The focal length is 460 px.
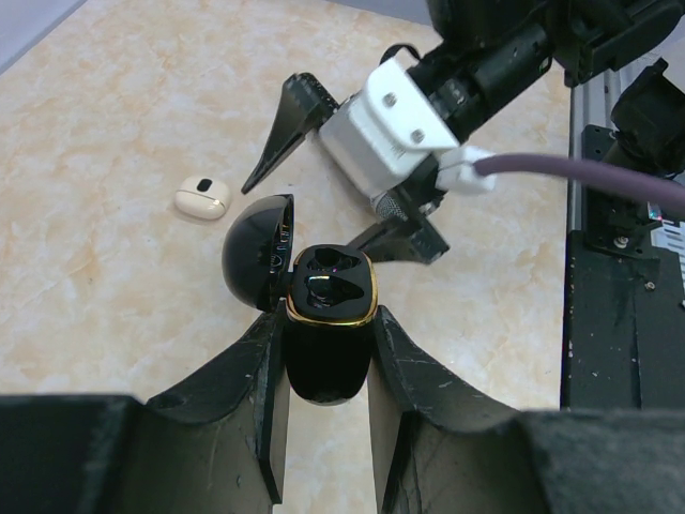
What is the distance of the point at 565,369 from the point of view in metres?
0.427

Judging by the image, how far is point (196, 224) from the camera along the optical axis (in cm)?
46.9

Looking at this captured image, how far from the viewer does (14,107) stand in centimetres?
53.2

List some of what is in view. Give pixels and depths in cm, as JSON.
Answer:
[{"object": "black case", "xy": [326, 359], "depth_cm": 11.5}]

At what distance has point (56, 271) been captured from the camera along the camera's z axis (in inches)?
16.71

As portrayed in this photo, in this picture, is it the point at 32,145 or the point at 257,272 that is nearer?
the point at 257,272

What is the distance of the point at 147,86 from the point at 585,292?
1.847ft

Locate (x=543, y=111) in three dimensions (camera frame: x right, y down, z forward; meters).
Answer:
(0.267, -0.193, 0.623)

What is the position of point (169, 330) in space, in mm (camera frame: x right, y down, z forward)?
(-154, 65, 405)

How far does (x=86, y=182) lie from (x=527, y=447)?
54.2 centimetres

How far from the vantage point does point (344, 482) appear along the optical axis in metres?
0.356

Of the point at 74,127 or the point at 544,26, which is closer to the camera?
the point at 544,26

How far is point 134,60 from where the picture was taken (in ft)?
1.963

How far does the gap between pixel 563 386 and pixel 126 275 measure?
1.359 feet

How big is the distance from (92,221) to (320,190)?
0.238 meters

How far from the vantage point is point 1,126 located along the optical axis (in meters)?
0.513

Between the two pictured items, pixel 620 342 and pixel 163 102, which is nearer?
pixel 620 342

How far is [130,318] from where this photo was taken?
0.407m
